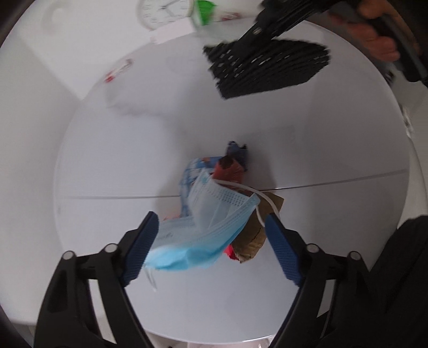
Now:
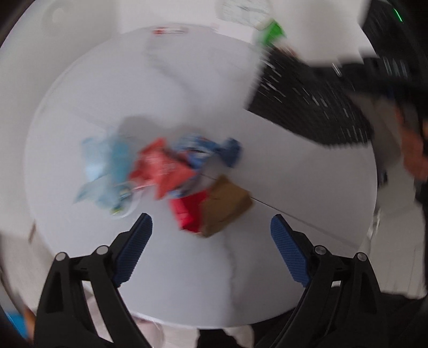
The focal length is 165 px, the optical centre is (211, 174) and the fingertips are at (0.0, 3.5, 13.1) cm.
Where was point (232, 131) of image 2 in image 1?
[227, 129]
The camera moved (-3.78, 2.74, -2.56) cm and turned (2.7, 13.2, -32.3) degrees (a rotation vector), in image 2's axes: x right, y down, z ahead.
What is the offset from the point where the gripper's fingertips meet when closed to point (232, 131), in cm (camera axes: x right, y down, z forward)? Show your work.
In image 1: (227, 129)
Lens distortion: small
With the camera's turn undone = (227, 129) rotated by (-2.7, -13.2, 32.3) degrees = (210, 142)
Parallax in x = 210 − 232 = -22 px
Pixels from centre = 210 − 211 = -1 px
Depth = (focal length × move right − pixels from centre × move ahead) ÷ parallax = (165 × (-3.78) − (-1) × (-2.56)) ÷ (-22) = (-623.7 − 2.56) ÷ (-22) = -626.26 ÷ (-22) = 28.5 cm
Right of the camera = (x − centre x) × depth ÷ focal length = (232 − 211) × 28.5 ÷ 165 = 3.6 cm
Down from the camera = (y − centre y) × depth ÷ focal length = (131 − 174) × 28.5 ÷ 165 = -7.4 cm
Offset = (right, down, depth) − fingertips = (3.6, -7.4, 28.5) − (0.0, 3.5, 13.1) = (3.6, -10.9, 15.4) cm
Would the fingertips close on that exact spot? no
